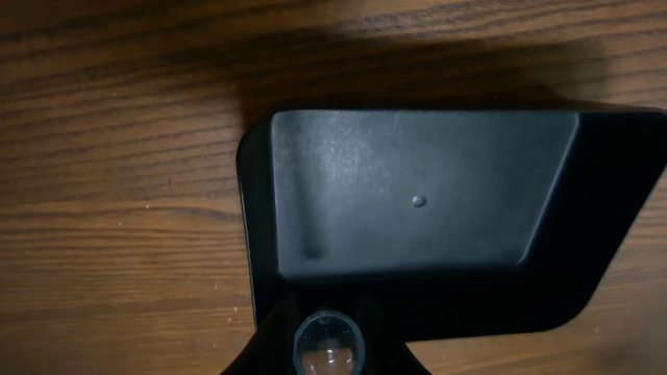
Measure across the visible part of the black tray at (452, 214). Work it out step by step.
Real span: about 12.5 cm
Opposite edges: (451, 111), (451, 336)
Apparent span = 336 - 111 = 225 px
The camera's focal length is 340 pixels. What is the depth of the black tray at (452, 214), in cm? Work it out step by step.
Depth = focal length * real span / apparent span = 340 * 12.5 / 225 = 18.9 cm
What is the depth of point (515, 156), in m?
0.183
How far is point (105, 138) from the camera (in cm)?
15.7
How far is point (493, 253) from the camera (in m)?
0.213
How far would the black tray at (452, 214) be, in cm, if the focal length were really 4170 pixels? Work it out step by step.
Depth = focal length * real span / apparent span = 4170 * 12.5 / 225 = 231.7 cm
